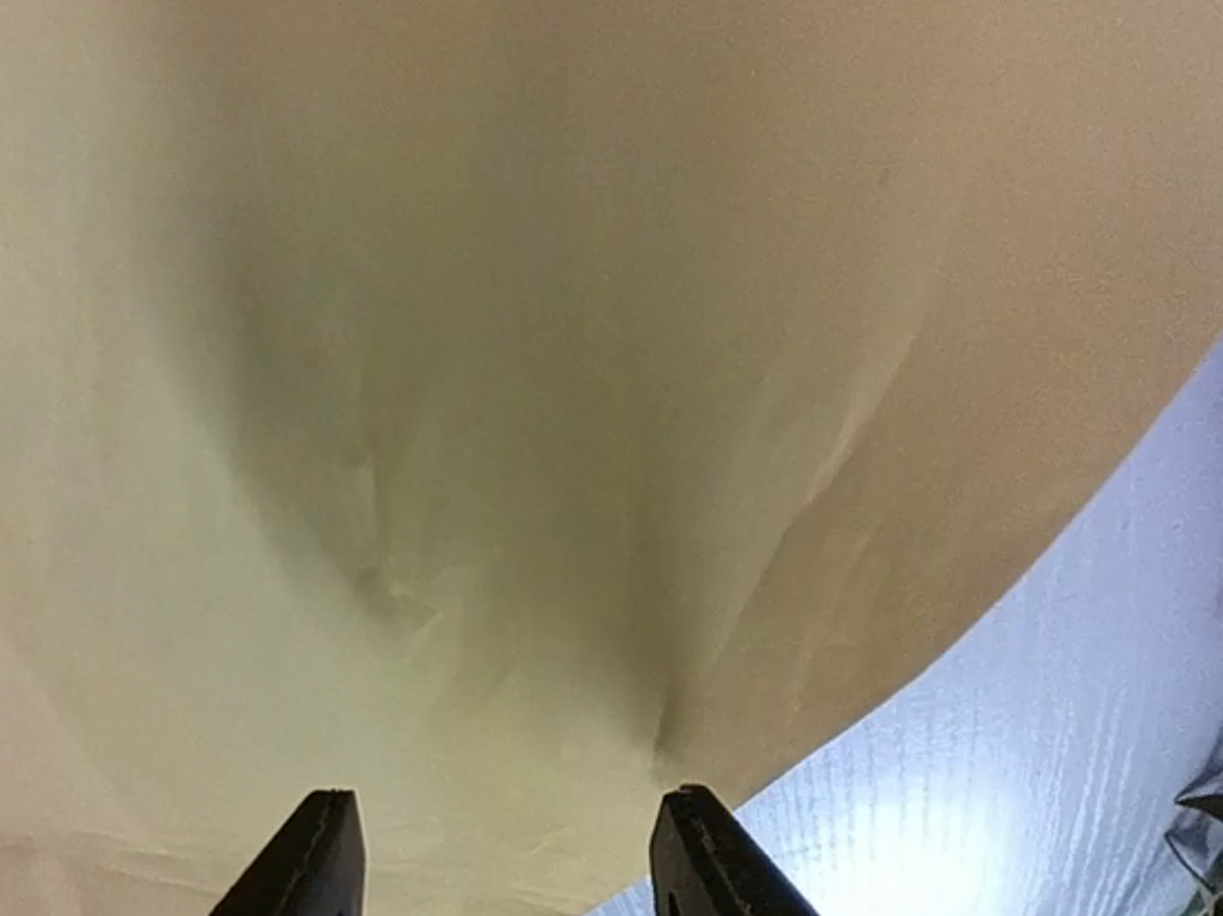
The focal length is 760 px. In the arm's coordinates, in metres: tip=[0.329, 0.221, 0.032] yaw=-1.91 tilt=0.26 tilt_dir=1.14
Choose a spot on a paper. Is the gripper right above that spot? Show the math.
Paper: pixel (469, 369)
Where the gripper would land: (572, 658)
Error right in the image ~ -0.017 m
Error up in the image ~ 0.050 m
Image right, in the arm's axes = (cos(yaw), sin(yaw)) = (cos(-1.91), sin(-1.91)) = (-0.333, -0.943)
Image up, in the arm's axes = (-sin(yaw), cos(yaw)) = (0.943, -0.333)
Move = error right * image right + error up * image up = -0.017 * (-0.333, -0.943) + 0.050 * (0.943, -0.333) = (0.053, -0.001) m
Target = tip + move = (0.329, 0.221) + (0.053, -0.001) = (0.382, 0.220) m
Distance to move = sqrt(0.053**2 + (-0.001)**2) = 0.053 m
Lined up (within 0.02 m)? 0.053 >= 0.02, so no
